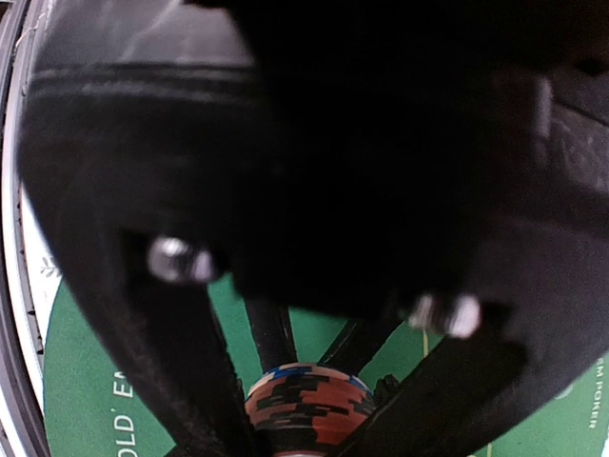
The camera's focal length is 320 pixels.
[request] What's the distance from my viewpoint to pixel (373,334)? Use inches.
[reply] about 3.3 inches
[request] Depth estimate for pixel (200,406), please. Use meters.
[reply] about 0.037 meters
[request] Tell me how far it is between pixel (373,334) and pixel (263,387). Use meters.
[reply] about 0.033 meters
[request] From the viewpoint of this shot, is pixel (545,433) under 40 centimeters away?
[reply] yes
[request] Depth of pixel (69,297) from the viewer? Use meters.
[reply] about 0.135 meters
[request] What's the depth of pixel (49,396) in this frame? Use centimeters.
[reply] about 11.5 centimeters
